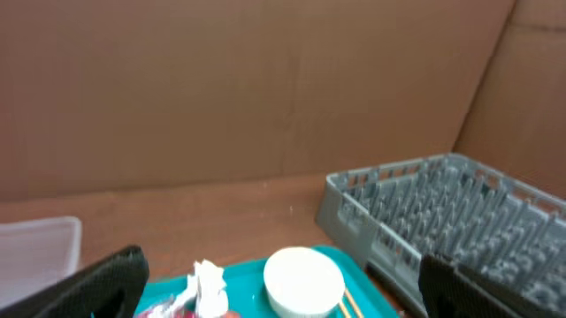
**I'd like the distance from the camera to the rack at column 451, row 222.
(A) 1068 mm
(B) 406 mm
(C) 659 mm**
(C) 659 mm

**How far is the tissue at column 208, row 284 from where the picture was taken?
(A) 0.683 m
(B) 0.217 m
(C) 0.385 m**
(C) 0.385 m

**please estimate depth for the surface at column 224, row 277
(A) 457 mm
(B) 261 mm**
(A) 457 mm

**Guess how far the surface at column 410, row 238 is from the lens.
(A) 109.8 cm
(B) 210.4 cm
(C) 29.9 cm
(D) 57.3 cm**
(D) 57.3 cm

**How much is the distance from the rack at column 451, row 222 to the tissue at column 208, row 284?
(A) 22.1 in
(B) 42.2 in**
(A) 22.1 in

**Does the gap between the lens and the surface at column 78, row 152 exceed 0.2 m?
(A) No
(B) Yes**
(B) Yes

